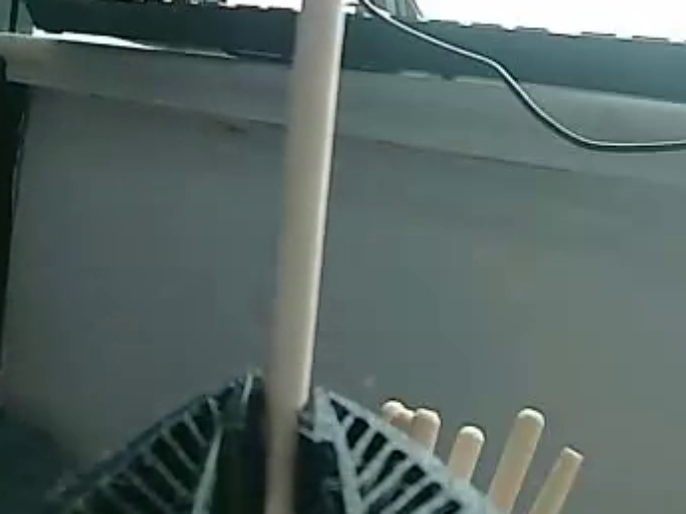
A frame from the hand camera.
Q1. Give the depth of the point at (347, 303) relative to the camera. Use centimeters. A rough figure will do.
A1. 46 cm

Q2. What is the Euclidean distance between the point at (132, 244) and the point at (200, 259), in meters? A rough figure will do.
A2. 0.06 m

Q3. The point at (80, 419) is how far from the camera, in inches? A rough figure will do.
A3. 24 in

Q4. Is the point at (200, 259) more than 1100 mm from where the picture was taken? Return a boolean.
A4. false

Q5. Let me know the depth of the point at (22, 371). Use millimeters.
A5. 650 mm

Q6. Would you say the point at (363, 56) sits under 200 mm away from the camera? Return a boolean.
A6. false

